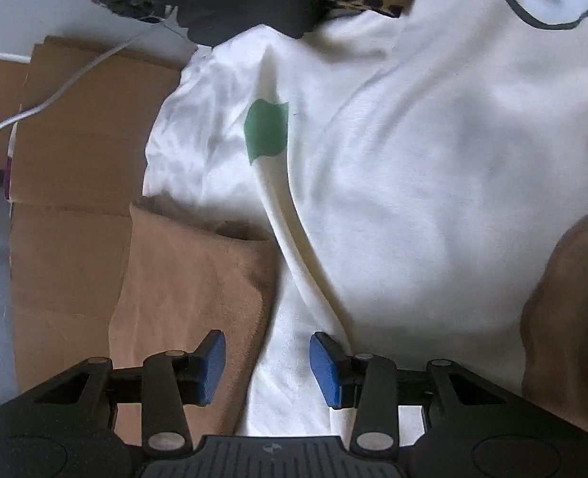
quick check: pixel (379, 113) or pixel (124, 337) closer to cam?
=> pixel (379, 113)
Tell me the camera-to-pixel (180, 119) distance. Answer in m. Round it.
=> 0.33
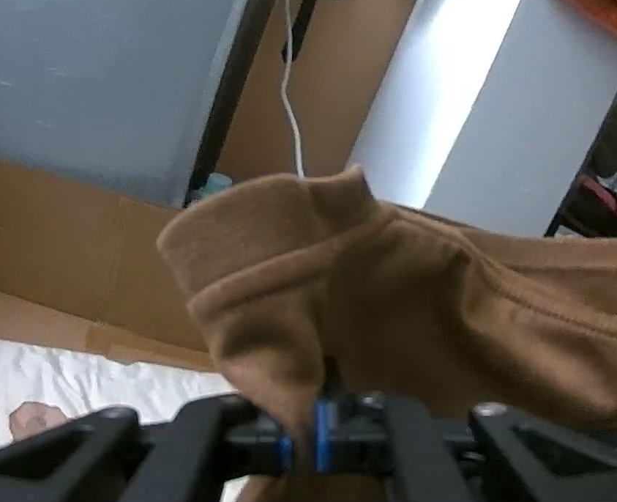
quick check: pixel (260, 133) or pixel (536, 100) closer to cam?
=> pixel (536, 100)
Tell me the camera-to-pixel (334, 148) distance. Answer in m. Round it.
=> 1.00
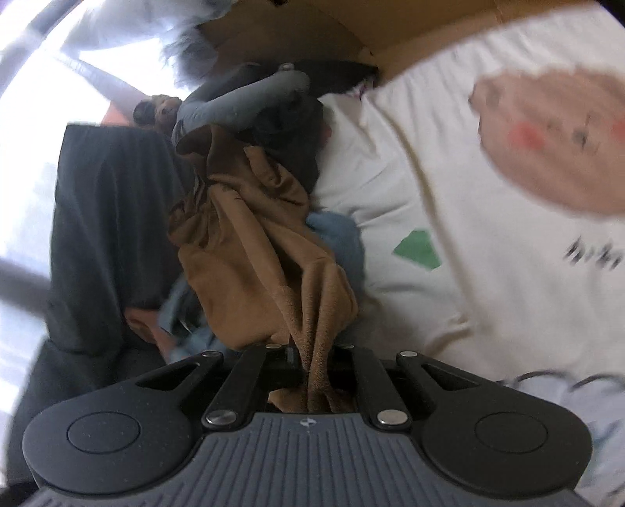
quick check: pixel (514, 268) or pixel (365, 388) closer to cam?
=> pixel (365, 388)
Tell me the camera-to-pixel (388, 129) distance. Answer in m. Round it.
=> 0.32
